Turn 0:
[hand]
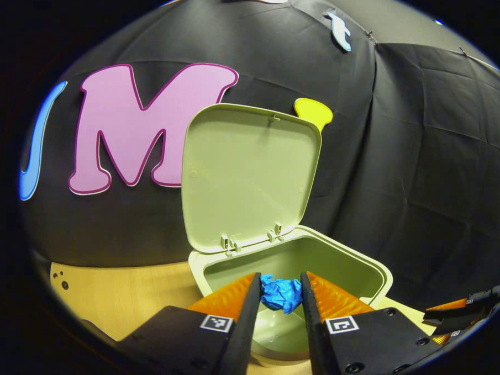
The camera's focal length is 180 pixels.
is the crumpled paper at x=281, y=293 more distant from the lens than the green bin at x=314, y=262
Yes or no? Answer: No
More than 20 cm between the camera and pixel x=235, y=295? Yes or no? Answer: No
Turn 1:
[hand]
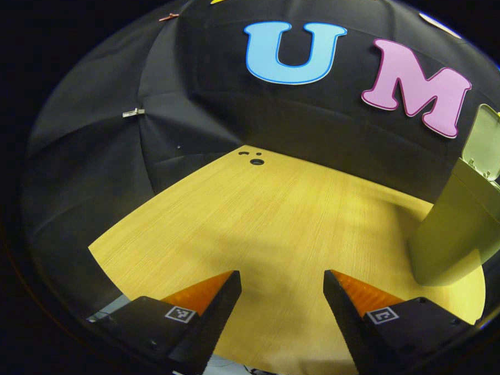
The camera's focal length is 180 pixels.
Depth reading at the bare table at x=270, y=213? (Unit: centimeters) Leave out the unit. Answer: 43.5
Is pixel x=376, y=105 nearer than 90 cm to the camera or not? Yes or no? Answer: Yes
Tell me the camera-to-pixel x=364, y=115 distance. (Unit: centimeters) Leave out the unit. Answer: 42.7
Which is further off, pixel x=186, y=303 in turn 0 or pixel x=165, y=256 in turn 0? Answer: pixel x=165, y=256 in turn 0
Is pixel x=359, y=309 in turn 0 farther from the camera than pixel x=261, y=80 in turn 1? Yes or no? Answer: No
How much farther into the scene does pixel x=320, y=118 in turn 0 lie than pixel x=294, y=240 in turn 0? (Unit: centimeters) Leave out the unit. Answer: 17.0
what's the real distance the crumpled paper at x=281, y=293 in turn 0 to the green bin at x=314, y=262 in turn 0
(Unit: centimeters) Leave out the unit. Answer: 18.7
